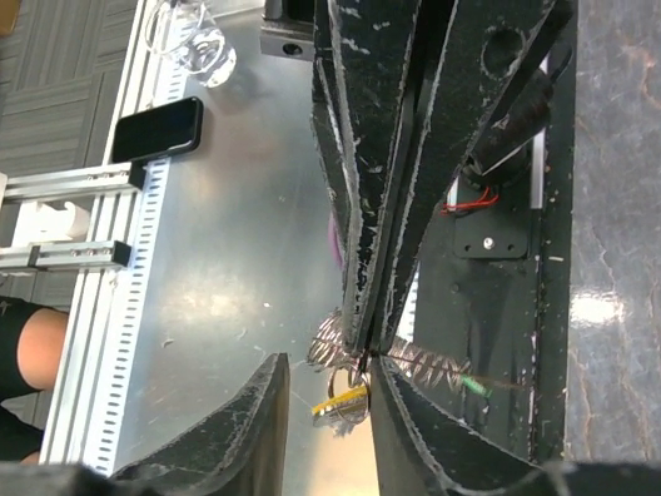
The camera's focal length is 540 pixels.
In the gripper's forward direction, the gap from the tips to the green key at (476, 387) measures 17.3cm.
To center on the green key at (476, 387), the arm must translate right.
